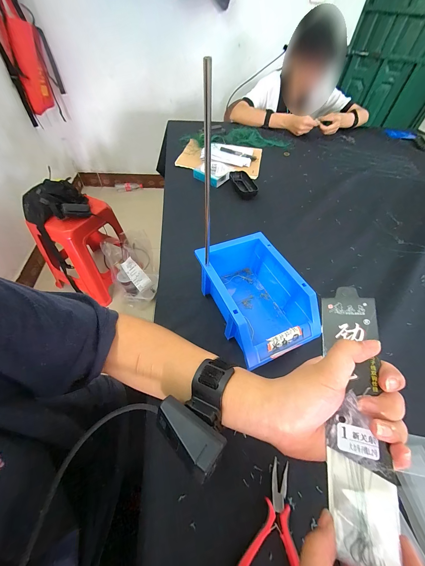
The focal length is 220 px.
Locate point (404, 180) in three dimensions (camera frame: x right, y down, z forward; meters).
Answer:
(0.609, -0.327, 0.699)

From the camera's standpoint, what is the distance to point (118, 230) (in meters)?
1.091

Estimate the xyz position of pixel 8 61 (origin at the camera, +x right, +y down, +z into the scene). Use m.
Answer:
(-1.050, -1.144, 1.135)

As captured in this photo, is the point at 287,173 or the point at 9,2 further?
the point at 9,2

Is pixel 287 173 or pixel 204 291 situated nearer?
pixel 204 291

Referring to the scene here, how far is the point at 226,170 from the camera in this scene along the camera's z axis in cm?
62.7

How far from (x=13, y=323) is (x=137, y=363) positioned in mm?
125

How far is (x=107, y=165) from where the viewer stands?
1.727 meters

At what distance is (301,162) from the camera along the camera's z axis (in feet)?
2.406

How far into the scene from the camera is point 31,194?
2.861 ft

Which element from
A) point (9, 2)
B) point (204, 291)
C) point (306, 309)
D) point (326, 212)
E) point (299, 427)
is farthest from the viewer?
point (9, 2)

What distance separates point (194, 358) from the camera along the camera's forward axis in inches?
9.74

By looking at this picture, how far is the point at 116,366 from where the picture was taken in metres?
0.268

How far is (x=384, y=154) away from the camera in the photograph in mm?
798

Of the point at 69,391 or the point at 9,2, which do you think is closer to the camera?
the point at 69,391

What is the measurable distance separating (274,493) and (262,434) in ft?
0.315

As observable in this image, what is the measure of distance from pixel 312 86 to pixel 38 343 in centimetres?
125.9

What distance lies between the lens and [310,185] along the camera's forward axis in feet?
2.115

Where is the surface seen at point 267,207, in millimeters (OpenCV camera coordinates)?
(143, -196, 573)

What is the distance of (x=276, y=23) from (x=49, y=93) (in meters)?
1.296

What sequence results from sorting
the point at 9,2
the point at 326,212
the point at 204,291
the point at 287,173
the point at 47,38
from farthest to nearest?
the point at 47,38, the point at 9,2, the point at 287,173, the point at 326,212, the point at 204,291

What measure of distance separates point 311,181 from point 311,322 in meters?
0.523

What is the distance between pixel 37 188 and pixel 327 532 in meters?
1.197
